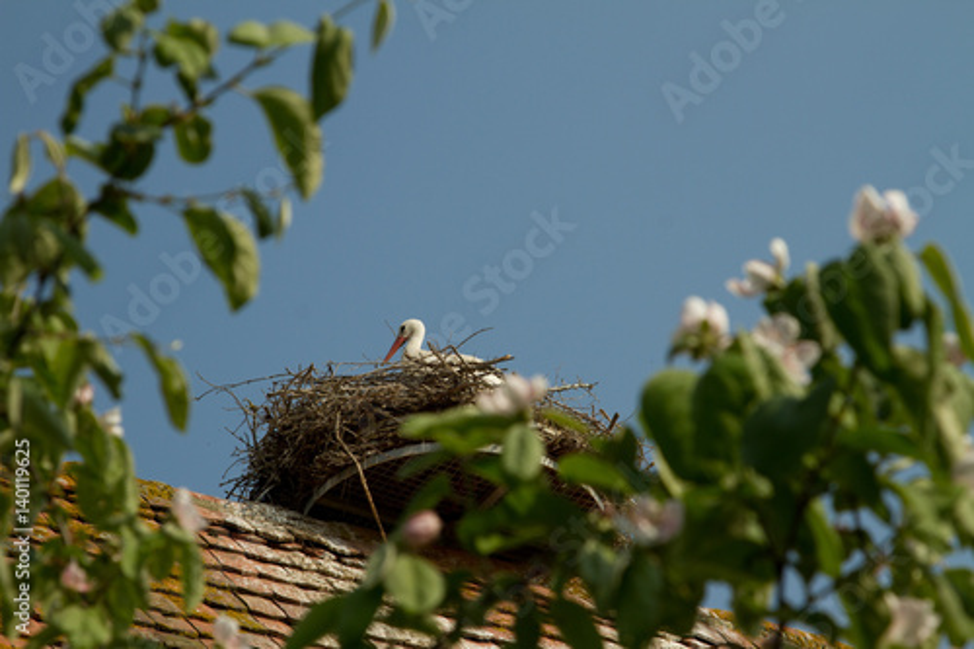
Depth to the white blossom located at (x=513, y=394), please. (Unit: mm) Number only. 1057
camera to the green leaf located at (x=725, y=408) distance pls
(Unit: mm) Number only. 992
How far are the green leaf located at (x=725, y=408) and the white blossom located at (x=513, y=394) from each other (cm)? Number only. 13.0
